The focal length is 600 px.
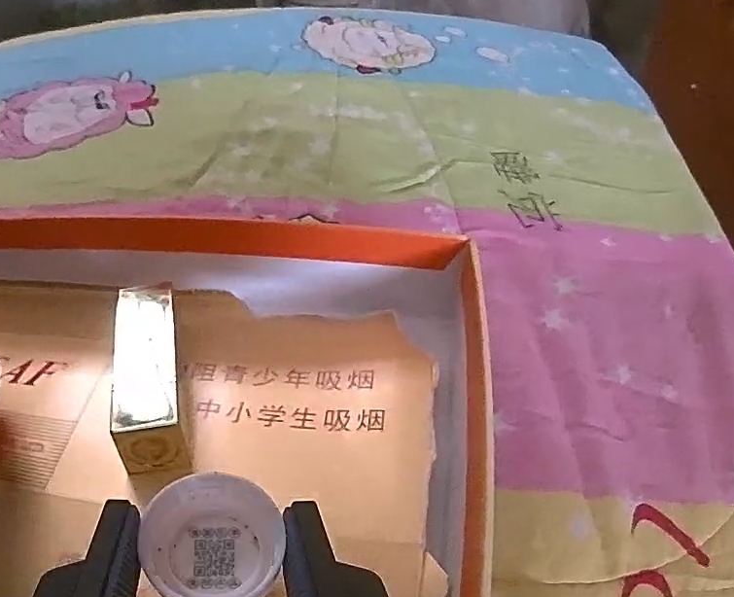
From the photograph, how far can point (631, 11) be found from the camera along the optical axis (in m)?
1.179

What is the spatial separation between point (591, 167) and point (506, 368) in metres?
0.146

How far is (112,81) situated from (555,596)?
1.208ft

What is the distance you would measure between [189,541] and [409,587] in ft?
0.180

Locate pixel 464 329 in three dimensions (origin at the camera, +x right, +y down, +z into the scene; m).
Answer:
(0.028, 0.008, 0.168)

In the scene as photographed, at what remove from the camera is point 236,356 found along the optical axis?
0.592 feet

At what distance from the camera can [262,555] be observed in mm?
106

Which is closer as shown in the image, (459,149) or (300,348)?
(300,348)

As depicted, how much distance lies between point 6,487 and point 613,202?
27.0 cm

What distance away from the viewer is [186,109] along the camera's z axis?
309 millimetres

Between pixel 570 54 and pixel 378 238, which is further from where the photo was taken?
pixel 570 54

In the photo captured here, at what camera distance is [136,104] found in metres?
0.319

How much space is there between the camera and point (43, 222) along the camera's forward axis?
7.27 inches

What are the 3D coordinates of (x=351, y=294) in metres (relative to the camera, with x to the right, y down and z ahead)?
(-0.005, -0.001, 0.192)

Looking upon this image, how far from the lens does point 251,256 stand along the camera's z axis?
189mm

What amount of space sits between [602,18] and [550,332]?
4.381 ft

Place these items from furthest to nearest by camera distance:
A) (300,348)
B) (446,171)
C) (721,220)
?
(721,220), (446,171), (300,348)

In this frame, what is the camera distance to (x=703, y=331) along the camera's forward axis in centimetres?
21.1

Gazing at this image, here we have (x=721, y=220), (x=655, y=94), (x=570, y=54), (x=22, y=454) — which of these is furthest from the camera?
(x=655, y=94)

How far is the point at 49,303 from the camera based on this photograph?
7.74 inches

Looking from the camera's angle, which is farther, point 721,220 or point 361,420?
point 721,220

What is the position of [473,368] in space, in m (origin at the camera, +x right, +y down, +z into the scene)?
(0.028, 0.018, 0.154)

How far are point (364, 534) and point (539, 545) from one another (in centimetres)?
5.0
